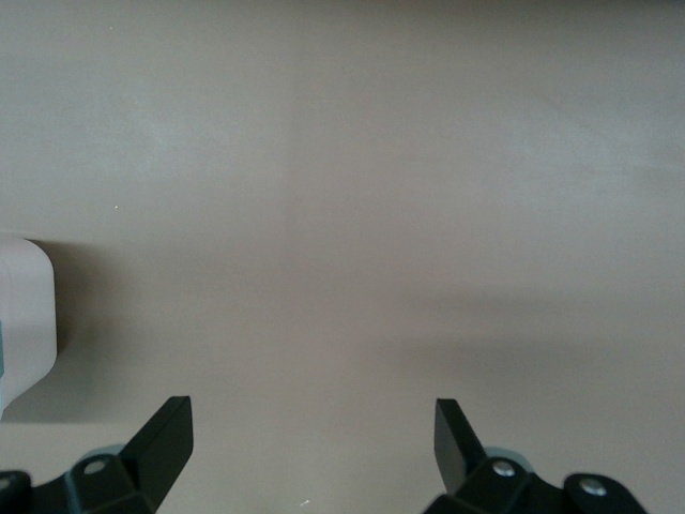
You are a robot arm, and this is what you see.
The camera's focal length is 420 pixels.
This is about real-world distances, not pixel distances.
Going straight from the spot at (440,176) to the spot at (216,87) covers 31 centimeters.
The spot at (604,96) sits 54 centimeters from the camera.
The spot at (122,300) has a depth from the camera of 56 centimeters.
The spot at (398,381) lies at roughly 58 centimeters from the camera.
